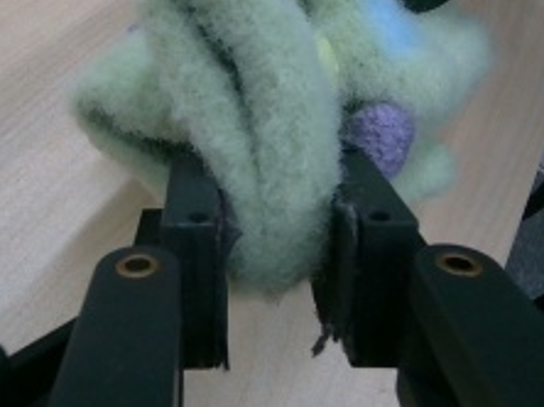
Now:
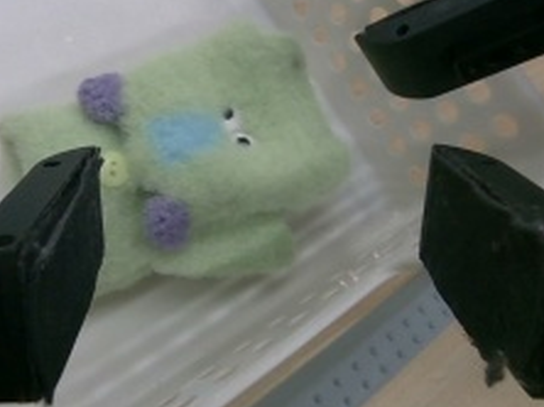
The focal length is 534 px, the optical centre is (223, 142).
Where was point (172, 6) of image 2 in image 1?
out of view
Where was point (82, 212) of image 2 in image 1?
on the gripper
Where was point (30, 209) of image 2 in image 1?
on the gripper
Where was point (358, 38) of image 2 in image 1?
moved
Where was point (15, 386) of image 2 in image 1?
on the gripper
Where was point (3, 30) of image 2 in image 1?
out of view
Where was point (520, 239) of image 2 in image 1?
on the gripper
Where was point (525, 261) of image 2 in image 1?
on the gripper
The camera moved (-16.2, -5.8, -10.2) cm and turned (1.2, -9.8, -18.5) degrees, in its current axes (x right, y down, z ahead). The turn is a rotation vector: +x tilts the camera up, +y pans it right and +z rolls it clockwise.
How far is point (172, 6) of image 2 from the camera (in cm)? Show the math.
Same point in image 1: out of view, so can't triangulate
Estimated depth ≈ 24.9 cm
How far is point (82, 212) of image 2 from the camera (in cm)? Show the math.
Same point in image 1: it moves with the camera, so can't triangulate
Estimated depth ≈ 8.4 cm
